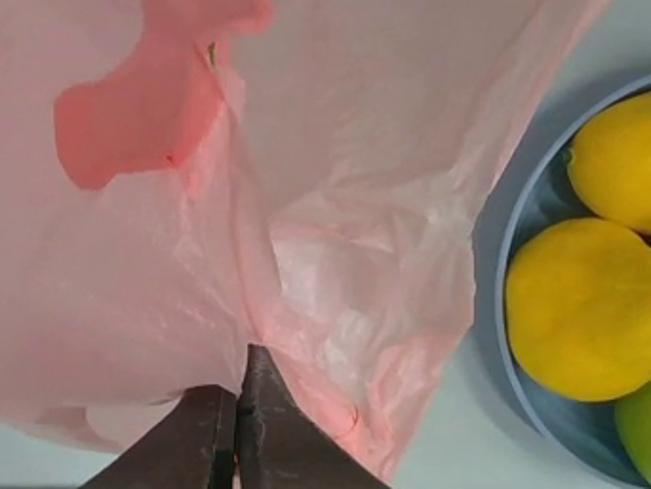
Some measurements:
Q: Give the pixel coordinates of the blue plate.
A: (554,204)
Q: From this vantage point, how far off is the surface at (524,261) in inches? Reply in plain English.
A: Somewhere near 12.9 inches.
